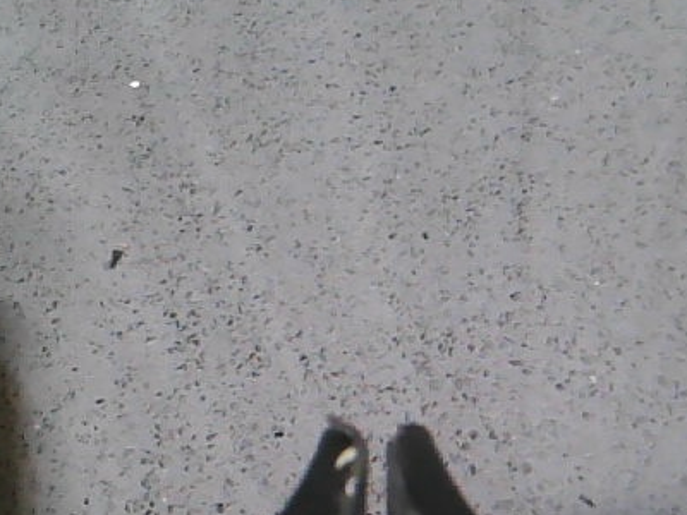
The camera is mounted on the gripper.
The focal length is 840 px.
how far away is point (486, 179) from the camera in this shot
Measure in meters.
0.296
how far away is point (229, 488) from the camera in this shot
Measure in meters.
0.237
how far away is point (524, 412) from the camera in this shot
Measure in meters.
0.238
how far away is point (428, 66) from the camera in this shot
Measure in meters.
0.338
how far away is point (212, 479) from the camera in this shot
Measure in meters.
0.240
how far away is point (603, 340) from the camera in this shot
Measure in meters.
0.249
